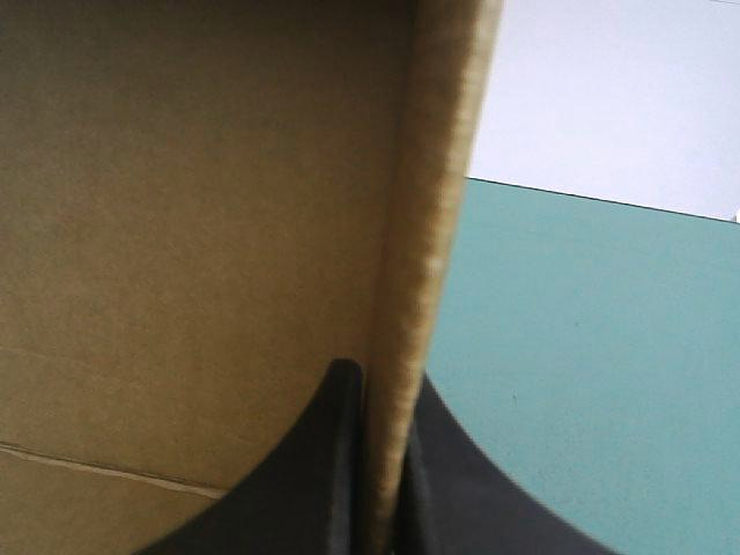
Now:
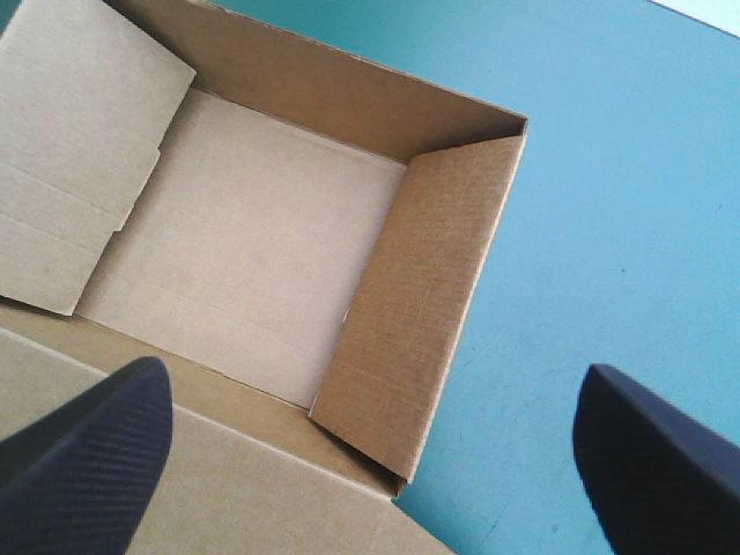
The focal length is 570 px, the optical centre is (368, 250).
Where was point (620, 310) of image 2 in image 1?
[534, 436]
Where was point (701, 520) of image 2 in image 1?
on the gripper
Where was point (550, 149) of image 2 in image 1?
[443, 310]
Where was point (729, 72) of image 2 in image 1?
[565, 222]
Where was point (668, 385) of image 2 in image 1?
[593, 497]
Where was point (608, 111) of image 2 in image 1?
[481, 270]
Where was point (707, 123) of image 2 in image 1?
[560, 264]
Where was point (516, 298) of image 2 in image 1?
hidden
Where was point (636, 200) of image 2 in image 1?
[522, 338]
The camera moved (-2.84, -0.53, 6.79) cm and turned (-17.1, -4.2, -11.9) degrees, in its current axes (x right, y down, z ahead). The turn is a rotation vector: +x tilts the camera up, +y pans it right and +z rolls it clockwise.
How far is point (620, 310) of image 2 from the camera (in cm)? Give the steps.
In image 1: (534, 436)
Lens distortion: small
Without the rotation = (534, 436) rotated by (17.1, 4.2, 11.9) degrees = (546, 296)
Disparity in x = 546 - 620 = -74 px
Pixels from centre = 546 - 368 = 178 px
Depth = (focal length × move right - pixels from centre × move ahead) / disparity = (570 × (-2.84) - 178 × 6.79) / (-74) = (-1618.8 - 1208.62) / (-74) = -2827.42 / (-74) = 38.2 cm
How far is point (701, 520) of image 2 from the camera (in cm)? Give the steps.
In image 1: it moves with the camera, so can't triangulate
Estimated depth ≈ 8.0 cm
